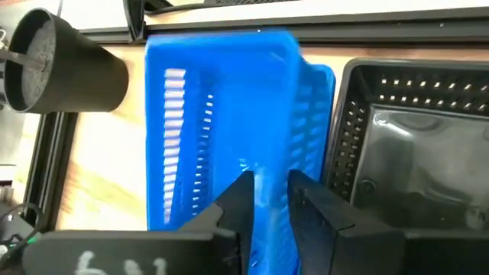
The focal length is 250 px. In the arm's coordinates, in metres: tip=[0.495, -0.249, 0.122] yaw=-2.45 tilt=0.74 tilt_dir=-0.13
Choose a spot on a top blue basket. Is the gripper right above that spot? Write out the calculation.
Top blue basket: pixel (218, 114)
Where the gripper would land: (334, 179)
Offset right in the picture ≈ -0.073 m
Offset up in the picture ≈ 0.051 m
Picture right, in the arm's axes = (cos(yaw), sin(yaw)) = (cos(-2.45), sin(-2.45)) = (-0.770, -0.638)
Picture up, in the arm's axes = (-sin(yaw), cos(yaw)) = (0.638, -0.770)
Move = offset right * picture right + offset up * picture up = -0.073 * (-0.770, -0.638) + 0.051 * (0.638, -0.770) = (0.089, 0.007) m
Target = tip + move = (0.495, -0.249) + (0.089, 0.007) = (0.584, -0.242) m
Length of the move = sqrt(0.089^2 + 0.007^2) = 0.089 m
Lined up (within 0.02 m)? 0.089 >= 0.02, so no
